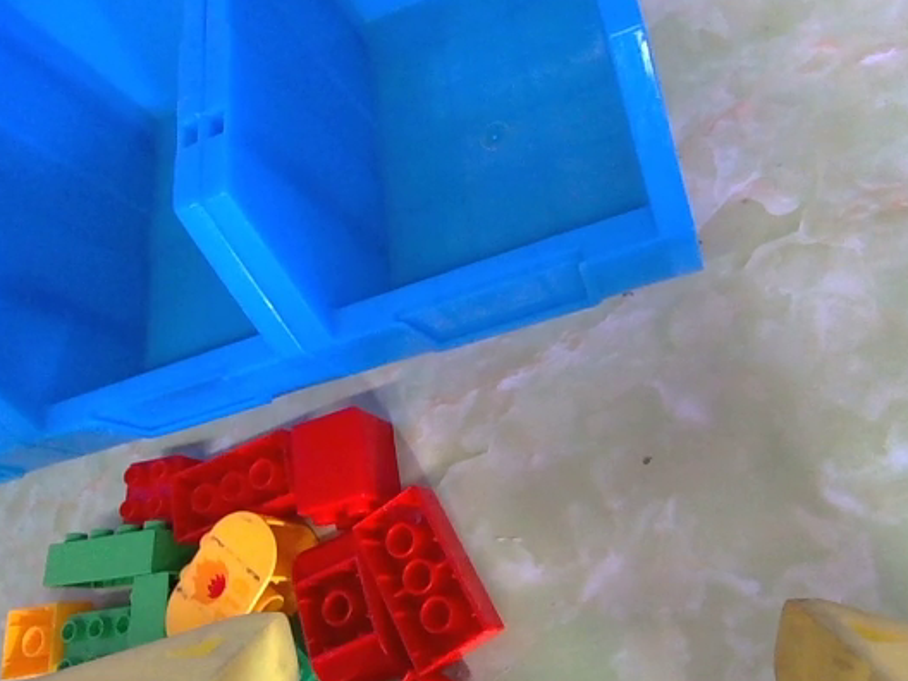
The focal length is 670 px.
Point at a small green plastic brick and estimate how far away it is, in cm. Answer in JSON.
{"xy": [107, 558], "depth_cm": 29.5}
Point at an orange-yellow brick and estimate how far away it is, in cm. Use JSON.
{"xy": [33, 630], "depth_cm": 31.1}
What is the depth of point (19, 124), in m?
0.330
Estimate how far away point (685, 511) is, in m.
0.251
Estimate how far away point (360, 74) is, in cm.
35.6
